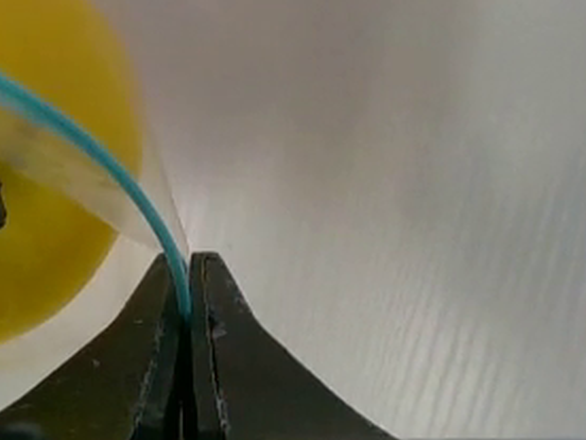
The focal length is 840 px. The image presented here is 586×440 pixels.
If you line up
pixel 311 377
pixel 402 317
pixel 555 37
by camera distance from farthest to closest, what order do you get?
1. pixel 402 317
2. pixel 555 37
3. pixel 311 377

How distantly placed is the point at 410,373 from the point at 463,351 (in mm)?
18

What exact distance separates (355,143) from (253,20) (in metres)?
0.052

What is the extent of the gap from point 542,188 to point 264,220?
0.279 feet

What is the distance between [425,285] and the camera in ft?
0.839

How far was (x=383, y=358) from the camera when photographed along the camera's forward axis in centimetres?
26.2

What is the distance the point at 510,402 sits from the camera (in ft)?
0.821

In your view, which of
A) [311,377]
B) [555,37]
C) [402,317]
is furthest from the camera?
[402,317]

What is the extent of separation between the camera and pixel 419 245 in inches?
10.03

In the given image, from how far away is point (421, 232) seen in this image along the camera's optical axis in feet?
0.834

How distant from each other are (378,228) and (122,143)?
12.6 cm

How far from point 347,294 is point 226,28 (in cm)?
9.4

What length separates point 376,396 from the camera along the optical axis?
264 millimetres

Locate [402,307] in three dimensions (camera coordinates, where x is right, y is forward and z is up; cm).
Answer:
(3.2, 25.9, -2.6)

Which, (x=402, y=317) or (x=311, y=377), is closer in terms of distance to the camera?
(x=311, y=377)

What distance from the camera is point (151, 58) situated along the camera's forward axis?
0.279 meters

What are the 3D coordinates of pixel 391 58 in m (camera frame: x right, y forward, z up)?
(0.029, 0.252, 0.049)

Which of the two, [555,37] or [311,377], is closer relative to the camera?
[311,377]

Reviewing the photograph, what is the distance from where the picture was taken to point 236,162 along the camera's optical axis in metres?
0.273

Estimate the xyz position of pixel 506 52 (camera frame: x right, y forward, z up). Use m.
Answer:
(0.060, 0.241, 0.048)

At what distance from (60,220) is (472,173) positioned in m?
0.140

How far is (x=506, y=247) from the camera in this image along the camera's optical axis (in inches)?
9.70
